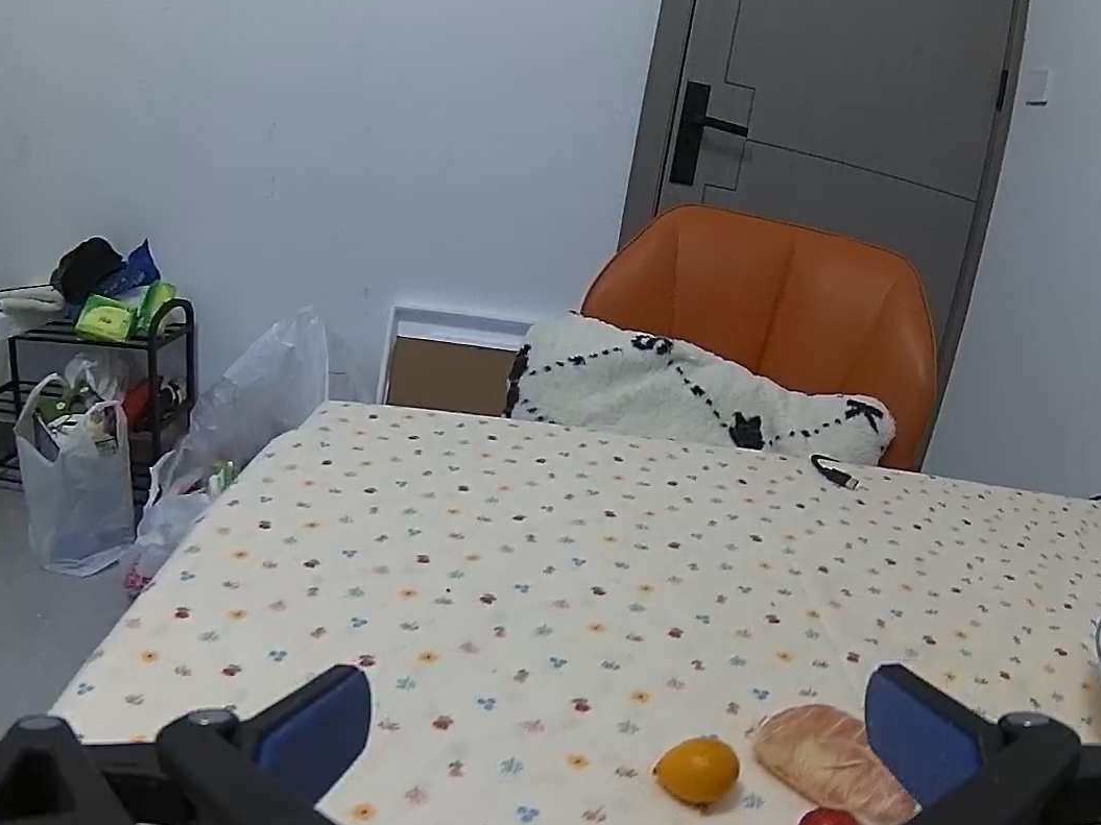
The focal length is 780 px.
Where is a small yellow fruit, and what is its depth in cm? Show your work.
Location: (696, 773)
Opposite edges: (675, 797), (721, 741)
Span in pixels = sqrt((721 - 675)^2 + (797 - 741)^2) = 72 px
Actual span: about 2.5 cm
Distance from the camera = focal length * actual span / span in pixels = 780 * 2.5 / 72 = 27.1 cm
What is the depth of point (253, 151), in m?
1.499
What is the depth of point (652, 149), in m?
1.579
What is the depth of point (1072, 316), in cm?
135.1
